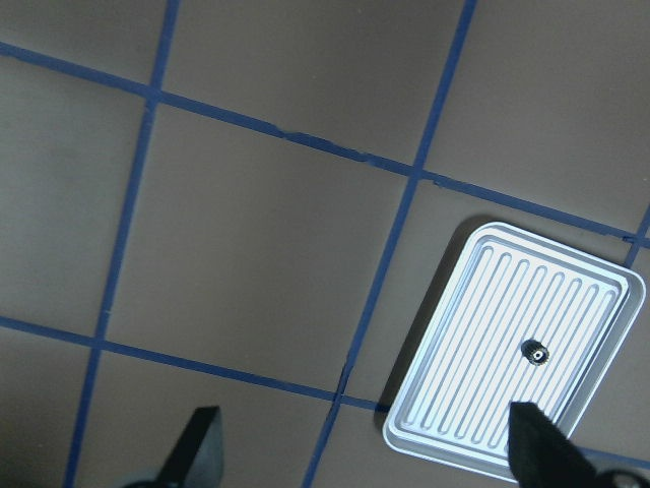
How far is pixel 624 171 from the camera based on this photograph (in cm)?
44.0

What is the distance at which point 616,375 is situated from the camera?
0.495 metres

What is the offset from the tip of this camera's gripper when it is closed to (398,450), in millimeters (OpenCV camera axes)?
(59, 156, 324)

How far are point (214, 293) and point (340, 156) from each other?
0.175 m

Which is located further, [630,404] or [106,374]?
[630,404]

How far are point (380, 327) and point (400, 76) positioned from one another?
235mm

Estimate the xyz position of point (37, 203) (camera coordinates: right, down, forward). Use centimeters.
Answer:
(-26.1, -3.3, 41.5)

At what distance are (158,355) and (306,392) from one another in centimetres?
15.0

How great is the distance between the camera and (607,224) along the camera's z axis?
1.483 ft

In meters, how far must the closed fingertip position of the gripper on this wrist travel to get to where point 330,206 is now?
0.287

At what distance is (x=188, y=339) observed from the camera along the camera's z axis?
0.455 m

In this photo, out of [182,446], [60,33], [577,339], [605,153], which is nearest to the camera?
[182,446]

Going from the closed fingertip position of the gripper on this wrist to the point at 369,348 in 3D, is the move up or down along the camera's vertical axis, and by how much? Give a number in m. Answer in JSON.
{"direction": "down", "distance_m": 0.047}

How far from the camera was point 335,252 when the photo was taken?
17.40 inches

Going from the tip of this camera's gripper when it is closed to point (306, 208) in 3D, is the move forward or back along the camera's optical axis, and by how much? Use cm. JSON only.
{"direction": "forward", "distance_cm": 27.1}

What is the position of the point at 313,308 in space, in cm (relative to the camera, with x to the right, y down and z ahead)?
(-1.7, 6.5, 45.5)

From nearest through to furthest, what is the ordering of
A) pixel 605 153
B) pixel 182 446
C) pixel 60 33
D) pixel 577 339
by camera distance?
pixel 182 446 < pixel 60 33 < pixel 605 153 < pixel 577 339

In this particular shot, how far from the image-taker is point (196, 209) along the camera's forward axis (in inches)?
16.71

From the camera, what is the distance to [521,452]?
13.6 cm

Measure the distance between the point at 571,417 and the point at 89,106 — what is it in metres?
0.558

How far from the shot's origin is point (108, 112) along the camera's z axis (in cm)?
40.0

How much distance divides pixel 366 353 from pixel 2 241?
0.353 meters

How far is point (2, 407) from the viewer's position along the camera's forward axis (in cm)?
46.2

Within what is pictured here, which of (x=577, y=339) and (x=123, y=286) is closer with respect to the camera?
(x=123, y=286)

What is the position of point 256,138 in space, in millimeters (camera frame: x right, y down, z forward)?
(-65, -90, 412)

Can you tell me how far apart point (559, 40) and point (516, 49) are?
0.126 feet

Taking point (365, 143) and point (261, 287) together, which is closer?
point (365, 143)
